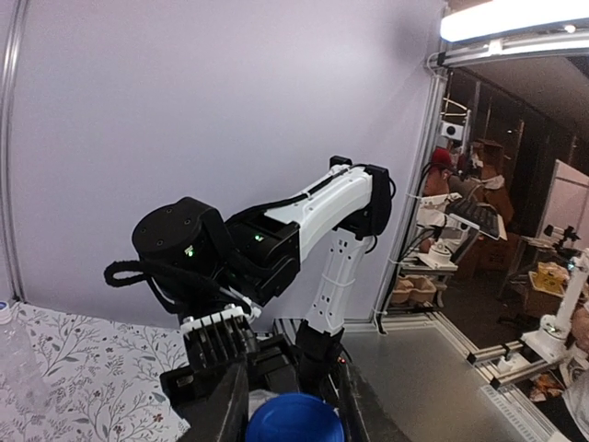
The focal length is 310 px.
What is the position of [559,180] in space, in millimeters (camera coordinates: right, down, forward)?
(2860, -399, 2502)

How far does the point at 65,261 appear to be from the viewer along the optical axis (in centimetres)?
64.2

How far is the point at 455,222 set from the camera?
822 mm

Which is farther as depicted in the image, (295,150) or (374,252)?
(374,252)

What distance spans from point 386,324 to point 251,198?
538mm

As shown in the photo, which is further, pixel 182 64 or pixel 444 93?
pixel 444 93

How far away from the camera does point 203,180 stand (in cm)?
66.3

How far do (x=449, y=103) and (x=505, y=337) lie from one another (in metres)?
2.48

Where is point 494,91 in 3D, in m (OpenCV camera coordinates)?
(2.565, -1.588, 3.186)

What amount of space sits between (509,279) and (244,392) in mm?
3838

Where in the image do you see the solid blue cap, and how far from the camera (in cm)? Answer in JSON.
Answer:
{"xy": [293, 421], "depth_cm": 8.0}

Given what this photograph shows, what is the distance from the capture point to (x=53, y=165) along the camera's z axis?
0.57 metres

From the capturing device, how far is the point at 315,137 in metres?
0.69

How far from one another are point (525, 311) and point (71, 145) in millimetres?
2540

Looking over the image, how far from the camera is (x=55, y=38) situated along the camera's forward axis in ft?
1.61

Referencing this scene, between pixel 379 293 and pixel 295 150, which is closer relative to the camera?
pixel 295 150

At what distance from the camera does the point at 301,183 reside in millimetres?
709

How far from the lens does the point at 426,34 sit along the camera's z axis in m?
0.66
